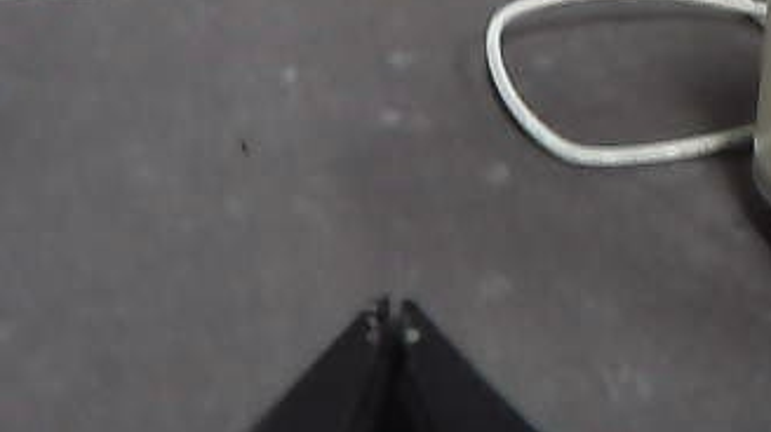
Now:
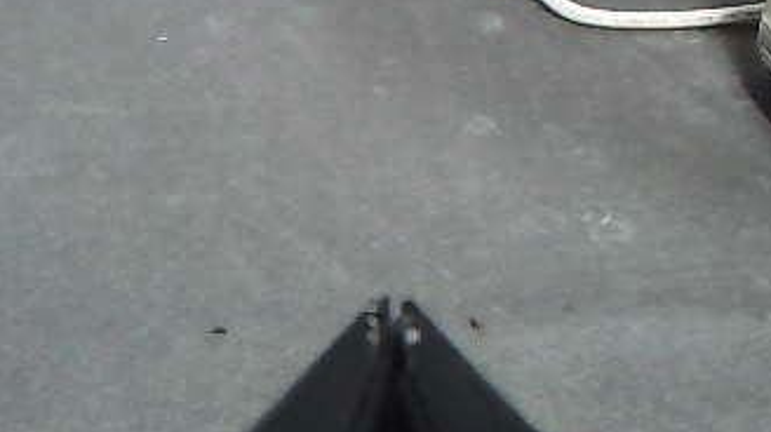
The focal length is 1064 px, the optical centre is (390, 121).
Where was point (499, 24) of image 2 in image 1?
[505, 174]
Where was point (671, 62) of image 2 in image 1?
[673, 197]
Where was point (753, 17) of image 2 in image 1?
[747, 141]
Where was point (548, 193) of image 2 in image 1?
[566, 353]
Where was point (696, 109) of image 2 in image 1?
[702, 245]
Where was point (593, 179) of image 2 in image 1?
[608, 333]
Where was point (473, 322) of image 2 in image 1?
out of view
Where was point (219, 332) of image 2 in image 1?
out of view
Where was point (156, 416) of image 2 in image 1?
out of view
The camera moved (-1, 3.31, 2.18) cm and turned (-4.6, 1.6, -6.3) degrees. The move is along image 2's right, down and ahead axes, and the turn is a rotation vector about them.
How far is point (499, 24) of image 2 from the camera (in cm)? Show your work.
In image 1: (505, 174)
Lens distortion: small
Without the rotation = (505, 174) rotated by (4.6, -1.6, 6.3) degrees = (473, 99)
Shift in y = 99 - 24 = 75 px
Pixels from centre = 99 - 121 = -22 px
Depth = (focal length * move down - pixels from centre * move ahead) / shift = (1064 * 3.31 - (-22) * 2.18) / 75 = (3521.84 - (-47.96)) / 75 = 3569.8 / 75 = 47.6 cm
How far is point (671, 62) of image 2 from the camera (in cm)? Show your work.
In image 1: (673, 197)
Lens distortion: small
Without the rotation = (673, 197) rotated by (4.6, -1.6, 6.3) degrees = (635, 140)
Shift in y = 140 - 62 = 78 px
Pixels from centre = 140 - 121 = 19 px
Depth = (focal length * move down - pixels from centre * move ahead) / shift = (1064 * 3.31 - 19 * 2.18) / 78 = (3521.84 - 41.42) / 78 = 3480.42 / 78 = 44.6 cm
